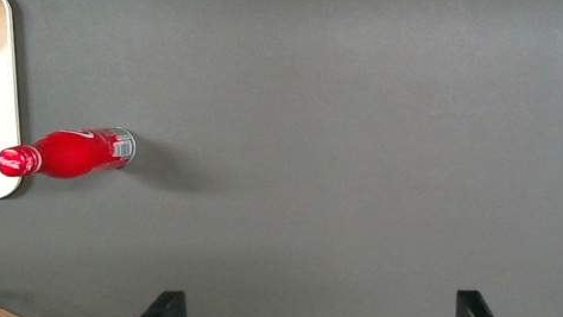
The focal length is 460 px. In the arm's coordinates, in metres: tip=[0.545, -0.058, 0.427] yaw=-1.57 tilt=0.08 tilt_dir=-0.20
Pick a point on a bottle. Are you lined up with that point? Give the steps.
Bottle: at (67, 153)
Going straight down, the gripper lands at: (334, 167)
Error right in the picture: about -0.254 m
Error up in the picture: about 0.033 m
Picture right, in the arm's axes = (cos(yaw), sin(yaw)) = (cos(-1.57), sin(-1.57)) = (0.001, -1.000)
Picture up, in the arm's axes = (-sin(yaw), cos(yaw)) = (1.000, 0.001)
Move = error right * picture right + error up * picture up = -0.254 * (0.001, -1.000) + 0.033 * (1.000, 0.001) = (0.033, 0.254) m
New position = tip + move = (0.545, -0.058) + (0.033, 0.254) = (0.578, 0.196) m
Length of the move = sqrt(0.033^2 + 0.254^2) = 0.256 m
Lined up (within 0.02 m)? 0.256 >= 0.02, so no
